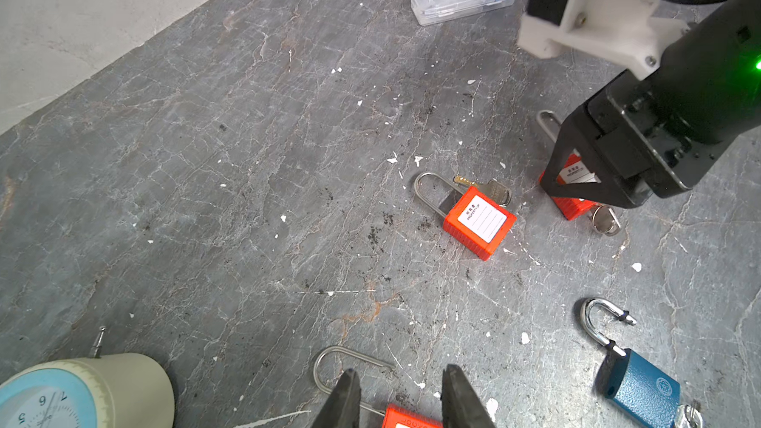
(1) Based on the image, should the gripper go right or left to steer clear of the clock at pixel (60, 425)?
Solution: right
(2) Can you say whether moving the gripper left would take it away from the blue padlock at pixel (642, 398)? Answer yes or no.
Solution: yes
